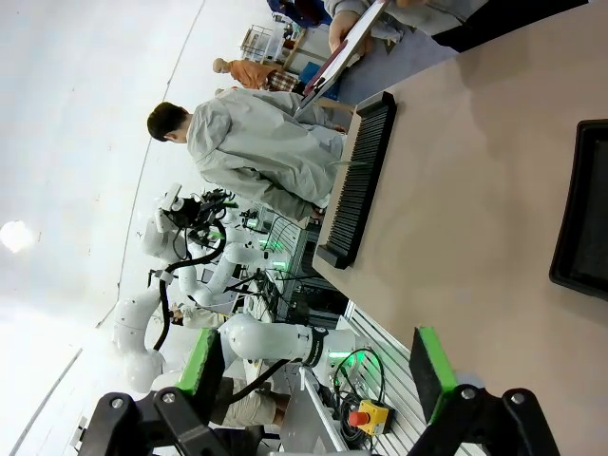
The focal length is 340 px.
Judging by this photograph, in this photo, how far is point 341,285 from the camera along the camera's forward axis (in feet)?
2.994

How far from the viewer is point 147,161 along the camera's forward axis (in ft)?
14.530

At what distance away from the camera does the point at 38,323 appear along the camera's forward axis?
3230 mm

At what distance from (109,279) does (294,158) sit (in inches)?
172.08

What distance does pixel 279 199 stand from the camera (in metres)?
1.683

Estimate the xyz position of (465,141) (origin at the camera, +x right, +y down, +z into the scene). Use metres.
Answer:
(0.287, -0.168, 0.550)

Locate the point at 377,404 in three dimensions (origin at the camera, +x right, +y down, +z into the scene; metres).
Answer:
(0.191, 0.447, 0.818)

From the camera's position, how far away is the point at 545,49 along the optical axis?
37.7 cm

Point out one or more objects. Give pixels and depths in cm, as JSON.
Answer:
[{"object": "tray", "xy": [581, 214], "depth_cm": 29.5}]

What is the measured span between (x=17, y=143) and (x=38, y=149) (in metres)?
0.422

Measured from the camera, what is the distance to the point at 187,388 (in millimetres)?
106

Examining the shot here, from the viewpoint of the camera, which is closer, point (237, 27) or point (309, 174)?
point (309, 174)

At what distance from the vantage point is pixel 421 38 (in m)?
2.561

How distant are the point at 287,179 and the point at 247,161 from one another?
21.6 cm

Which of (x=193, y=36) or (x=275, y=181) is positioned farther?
(x=193, y=36)

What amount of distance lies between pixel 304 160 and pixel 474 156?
1108 millimetres

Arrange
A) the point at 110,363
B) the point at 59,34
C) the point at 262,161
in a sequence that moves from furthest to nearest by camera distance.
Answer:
1. the point at 59,34
2. the point at 110,363
3. the point at 262,161

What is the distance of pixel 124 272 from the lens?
181.70 inches
